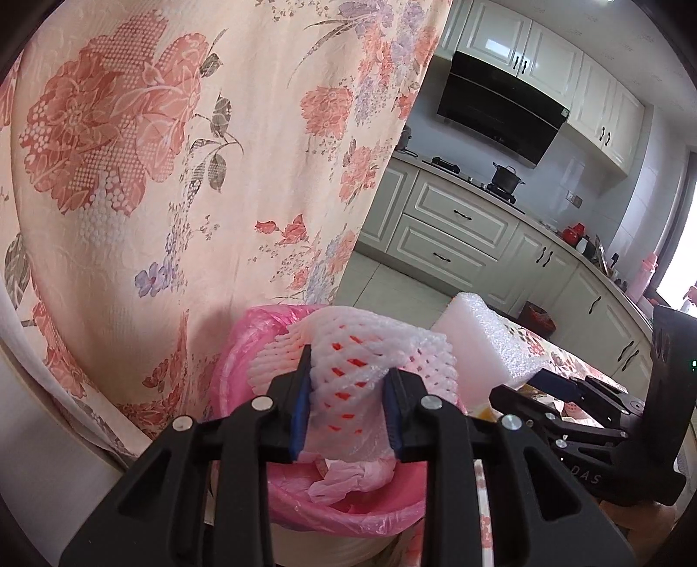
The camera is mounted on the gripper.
what depth is pixel (195,437) at
Measure in m. Leave out the unit.
0.06
Of the two, pixel (441,343) and pixel (475,263), which one is farther back?
pixel (475,263)
What distance is pixel (513,296) from the camera at, in m? Leave out the unit.
1.66
In this photo, does pixel (404,150) lie less than 1.4 m from the point the shot was taken from? Yes or no?
no
